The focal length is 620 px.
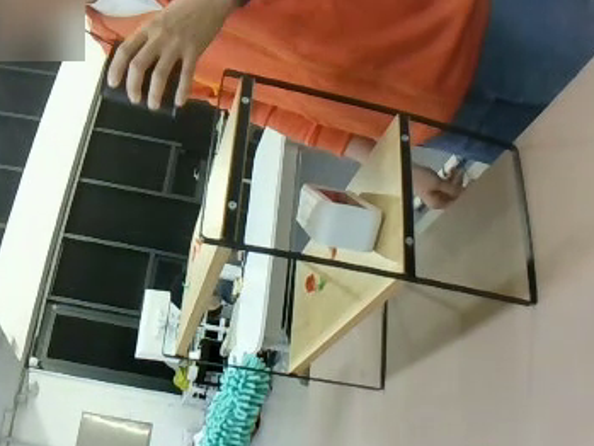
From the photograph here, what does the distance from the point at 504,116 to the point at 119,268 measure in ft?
13.866

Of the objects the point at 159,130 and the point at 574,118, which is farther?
the point at 159,130

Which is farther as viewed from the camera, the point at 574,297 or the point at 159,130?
the point at 159,130

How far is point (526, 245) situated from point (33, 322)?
4.361m

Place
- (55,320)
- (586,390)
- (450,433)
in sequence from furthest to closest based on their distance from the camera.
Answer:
(55,320)
(450,433)
(586,390)

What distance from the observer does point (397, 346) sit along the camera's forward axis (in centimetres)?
101.6

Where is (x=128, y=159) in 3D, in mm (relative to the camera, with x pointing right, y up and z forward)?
(-1345, 536, 4880)

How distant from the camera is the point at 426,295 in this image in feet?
3.089

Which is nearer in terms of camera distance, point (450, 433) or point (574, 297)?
point (574, 297)

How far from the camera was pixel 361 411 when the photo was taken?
110.7 cm

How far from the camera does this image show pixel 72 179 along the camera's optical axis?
461.5 cm

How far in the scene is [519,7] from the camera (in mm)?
753

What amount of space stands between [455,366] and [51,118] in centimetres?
456.2

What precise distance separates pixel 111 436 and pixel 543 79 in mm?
4519

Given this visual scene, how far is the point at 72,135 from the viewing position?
4675 mm

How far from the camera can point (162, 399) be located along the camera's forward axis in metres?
4.660

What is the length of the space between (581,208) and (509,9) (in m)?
0.311

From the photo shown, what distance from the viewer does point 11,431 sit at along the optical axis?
432.8 centimetres

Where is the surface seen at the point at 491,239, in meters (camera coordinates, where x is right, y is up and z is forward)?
(0.247, -0.016, 0.766)

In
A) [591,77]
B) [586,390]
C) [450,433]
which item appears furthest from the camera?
[450,433]

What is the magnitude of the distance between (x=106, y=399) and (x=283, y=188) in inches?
126.80

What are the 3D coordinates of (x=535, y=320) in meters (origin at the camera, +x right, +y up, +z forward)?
(0.255, -0.097, 0.624)

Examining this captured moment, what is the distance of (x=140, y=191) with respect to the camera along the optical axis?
15.846ft
